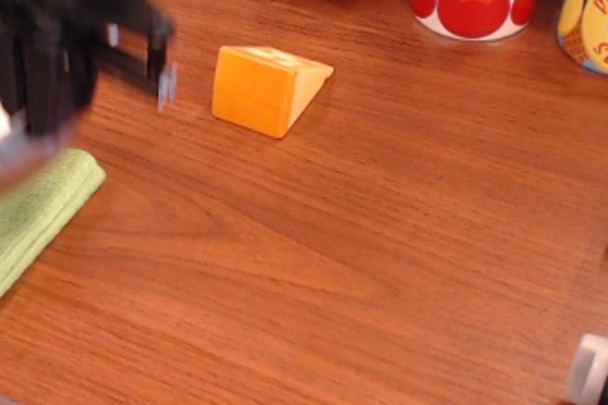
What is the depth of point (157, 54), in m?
0.36
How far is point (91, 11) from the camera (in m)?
0.36
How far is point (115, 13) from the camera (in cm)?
36.0
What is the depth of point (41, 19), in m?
0.38
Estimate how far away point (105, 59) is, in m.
0.38
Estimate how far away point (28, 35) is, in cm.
39.0
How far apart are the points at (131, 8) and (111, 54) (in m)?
0.02
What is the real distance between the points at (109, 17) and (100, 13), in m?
0.003
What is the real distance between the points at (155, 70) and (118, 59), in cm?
1.4
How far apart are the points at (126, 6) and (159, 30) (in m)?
0.02
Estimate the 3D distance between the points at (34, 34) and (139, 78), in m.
0.04
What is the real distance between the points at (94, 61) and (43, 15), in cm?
2.5
